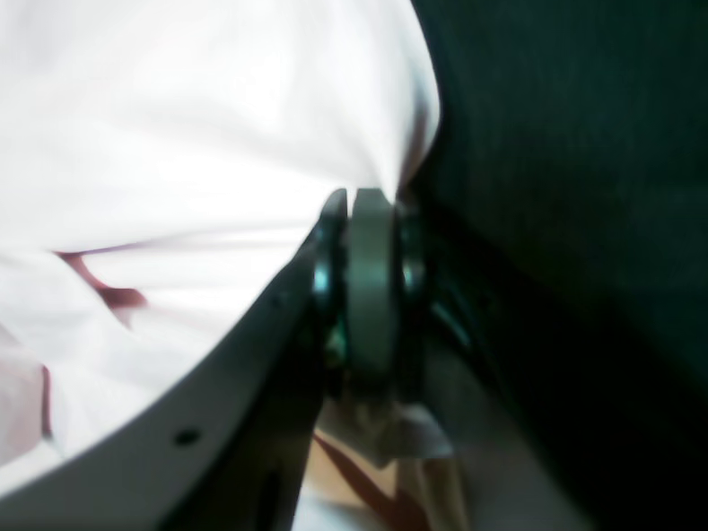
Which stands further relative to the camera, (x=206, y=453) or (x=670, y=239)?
(x=670, y=239)

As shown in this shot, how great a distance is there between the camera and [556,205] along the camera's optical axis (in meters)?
0.123

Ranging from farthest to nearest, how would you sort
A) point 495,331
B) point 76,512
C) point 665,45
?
point 665,45
point 495,331
point 76,512

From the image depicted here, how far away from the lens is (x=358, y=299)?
90 millimetres

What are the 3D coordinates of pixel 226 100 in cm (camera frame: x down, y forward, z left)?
(-4.8, 14.7, 3.7)

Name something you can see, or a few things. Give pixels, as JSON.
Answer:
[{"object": "T-shirt", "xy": [120, 103]}]

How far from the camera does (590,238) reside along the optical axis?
0.121 metres

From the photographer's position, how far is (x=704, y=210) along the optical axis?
4.38 inches

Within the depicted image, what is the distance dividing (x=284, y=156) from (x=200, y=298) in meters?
0.050

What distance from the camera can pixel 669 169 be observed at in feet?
0.372

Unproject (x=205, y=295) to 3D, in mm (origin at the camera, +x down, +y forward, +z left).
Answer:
(9, 151, 45)

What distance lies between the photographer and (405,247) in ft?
0.306

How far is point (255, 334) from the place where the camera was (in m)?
0.078

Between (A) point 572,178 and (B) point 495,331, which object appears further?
(A) point 572,178

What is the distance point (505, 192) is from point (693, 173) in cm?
4.3

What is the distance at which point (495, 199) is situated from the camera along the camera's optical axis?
0.413 ft

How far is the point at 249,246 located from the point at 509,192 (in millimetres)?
74
